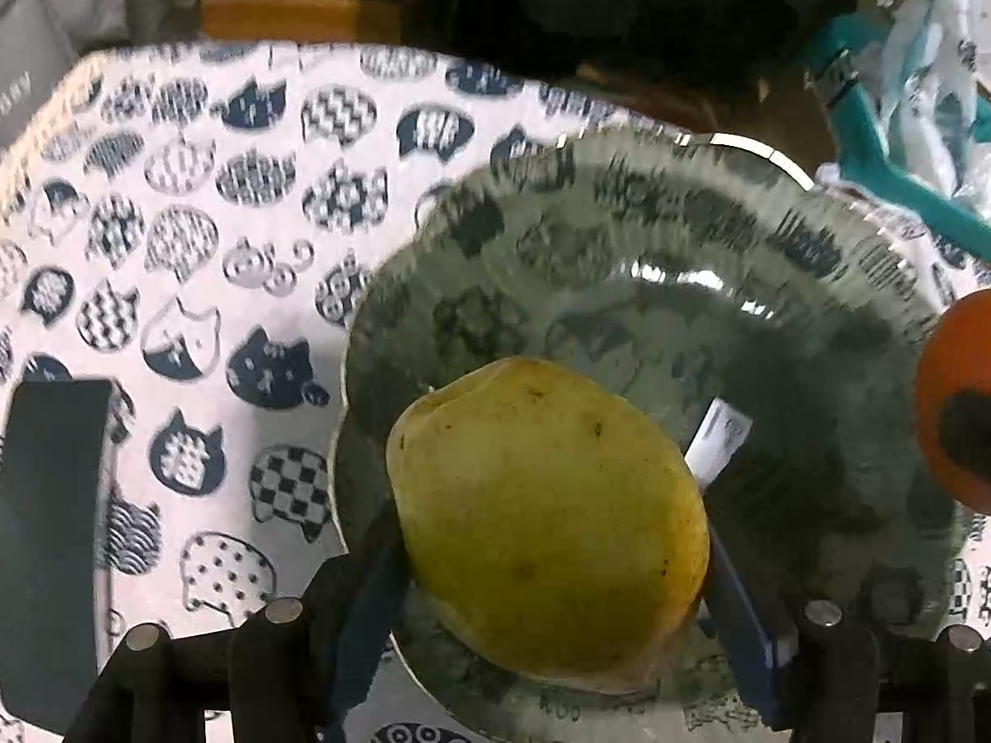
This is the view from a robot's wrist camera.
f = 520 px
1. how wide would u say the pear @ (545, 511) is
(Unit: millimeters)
The pear @ (545, 511) measures 55 mm across.
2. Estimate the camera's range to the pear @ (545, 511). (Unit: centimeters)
Along the camera's viewing axis, the pear @ (545, 511) is 8.0 cm out.
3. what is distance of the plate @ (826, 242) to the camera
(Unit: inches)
In camera coordinates, the plate @ (826, 242) has a depth of 9.9 in.
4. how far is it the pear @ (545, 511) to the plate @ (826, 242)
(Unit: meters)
Between the pear @ (545, 511) and the plate @ (826, 242), the distance is 0.246 m.
